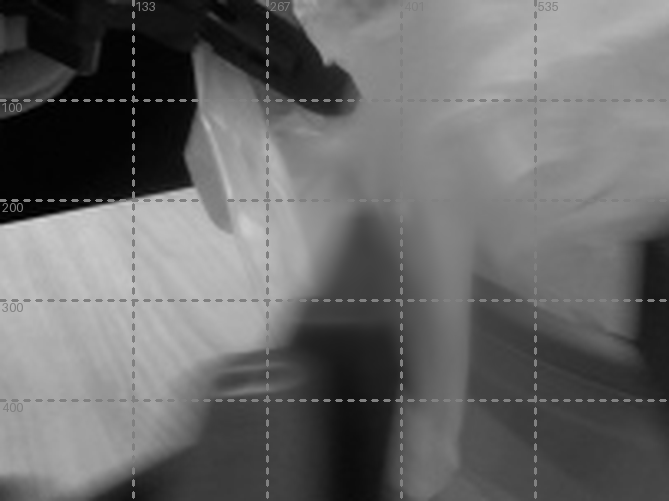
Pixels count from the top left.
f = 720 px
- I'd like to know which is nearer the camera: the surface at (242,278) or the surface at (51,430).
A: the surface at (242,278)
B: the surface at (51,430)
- B
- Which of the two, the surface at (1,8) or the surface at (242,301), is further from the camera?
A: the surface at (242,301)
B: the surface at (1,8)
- A
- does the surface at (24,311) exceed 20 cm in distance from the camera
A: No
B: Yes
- B
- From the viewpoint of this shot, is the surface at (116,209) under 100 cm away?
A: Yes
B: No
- A
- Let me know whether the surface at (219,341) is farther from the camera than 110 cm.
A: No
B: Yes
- A
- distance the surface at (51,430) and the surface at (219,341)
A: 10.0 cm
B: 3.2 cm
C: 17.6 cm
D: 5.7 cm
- A
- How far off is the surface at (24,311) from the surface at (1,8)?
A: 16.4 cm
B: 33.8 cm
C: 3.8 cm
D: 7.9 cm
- B
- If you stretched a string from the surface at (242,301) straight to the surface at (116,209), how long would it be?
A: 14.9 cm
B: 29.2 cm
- A
